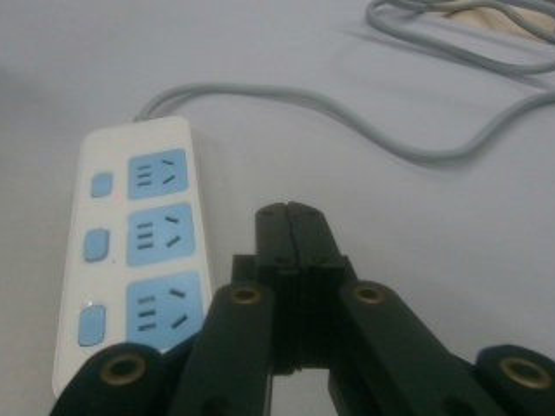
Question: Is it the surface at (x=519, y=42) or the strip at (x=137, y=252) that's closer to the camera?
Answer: strip at (x=137, y=252)

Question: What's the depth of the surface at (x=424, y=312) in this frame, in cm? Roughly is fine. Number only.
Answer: 20

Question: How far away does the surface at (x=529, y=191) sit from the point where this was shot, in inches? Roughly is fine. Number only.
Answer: 10

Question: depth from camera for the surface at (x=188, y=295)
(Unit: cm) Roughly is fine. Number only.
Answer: 17

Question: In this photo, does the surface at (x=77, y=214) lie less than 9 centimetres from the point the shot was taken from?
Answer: No.

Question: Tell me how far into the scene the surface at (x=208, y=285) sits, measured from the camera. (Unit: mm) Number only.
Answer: 174

